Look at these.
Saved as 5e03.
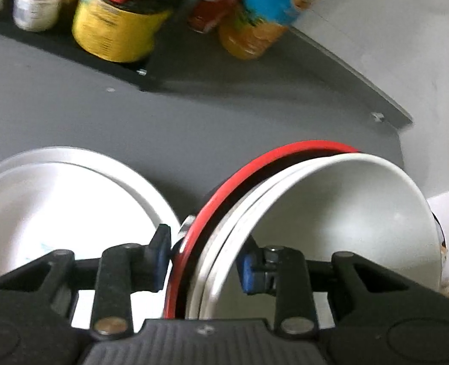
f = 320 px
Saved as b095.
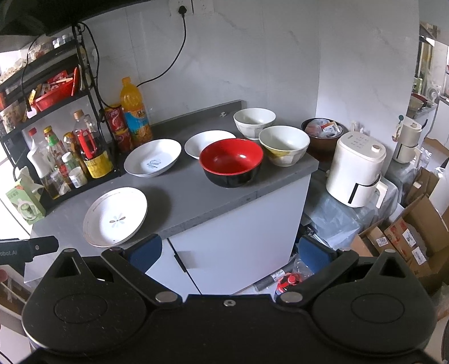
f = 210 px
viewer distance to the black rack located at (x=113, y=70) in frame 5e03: 13.0 in
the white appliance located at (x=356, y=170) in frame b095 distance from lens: 25.0 in
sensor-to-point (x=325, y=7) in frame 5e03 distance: 17.4 in
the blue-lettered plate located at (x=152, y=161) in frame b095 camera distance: 26.2 in
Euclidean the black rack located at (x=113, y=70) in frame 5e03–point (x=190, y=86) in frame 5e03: 4.1 in
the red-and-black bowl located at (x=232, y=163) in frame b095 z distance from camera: 23.8 in
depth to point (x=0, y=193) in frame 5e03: 8.5 in
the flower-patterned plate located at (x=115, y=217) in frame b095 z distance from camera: 18.9 in
